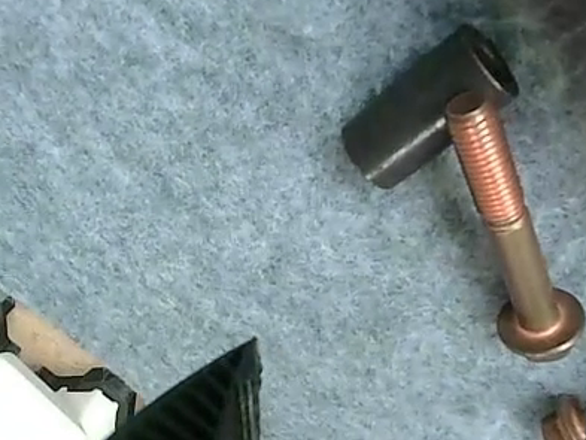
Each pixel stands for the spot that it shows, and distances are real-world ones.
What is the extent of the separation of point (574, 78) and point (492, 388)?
0.091 metres

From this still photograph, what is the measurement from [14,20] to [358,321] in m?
0.119

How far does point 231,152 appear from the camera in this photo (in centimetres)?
17.4

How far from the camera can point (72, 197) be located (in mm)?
198

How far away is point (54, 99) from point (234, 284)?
0.070m

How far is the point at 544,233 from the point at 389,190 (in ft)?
0.125

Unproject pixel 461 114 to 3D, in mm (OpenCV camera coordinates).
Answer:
(32, -20, 131)

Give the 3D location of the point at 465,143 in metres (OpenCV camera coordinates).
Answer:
(0.034, -0.015, 0.134)

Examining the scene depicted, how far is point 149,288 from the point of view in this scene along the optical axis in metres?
0.207

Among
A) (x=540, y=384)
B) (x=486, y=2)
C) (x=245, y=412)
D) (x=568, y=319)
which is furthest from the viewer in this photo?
(x=540, y=384)

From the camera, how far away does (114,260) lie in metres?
0.206

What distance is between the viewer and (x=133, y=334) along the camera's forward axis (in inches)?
8.69

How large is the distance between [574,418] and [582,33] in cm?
9.9

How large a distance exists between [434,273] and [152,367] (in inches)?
4.14

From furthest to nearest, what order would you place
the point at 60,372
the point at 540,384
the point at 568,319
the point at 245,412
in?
the point at 60,372 > the point at 540,384 > the point at 568,319 > the point at 245,412

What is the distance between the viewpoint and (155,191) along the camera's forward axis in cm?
18.7

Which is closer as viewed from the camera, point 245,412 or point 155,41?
point 245,412

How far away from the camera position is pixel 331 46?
0.500 feet

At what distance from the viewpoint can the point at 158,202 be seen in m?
0.189

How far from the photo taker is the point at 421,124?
0.140 metres

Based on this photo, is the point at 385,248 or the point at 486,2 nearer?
the point at 486,2

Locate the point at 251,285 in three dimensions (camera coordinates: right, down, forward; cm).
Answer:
(-1.2, 1.9, 19.5)

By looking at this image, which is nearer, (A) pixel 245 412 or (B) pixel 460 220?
(A) pixel 245 412
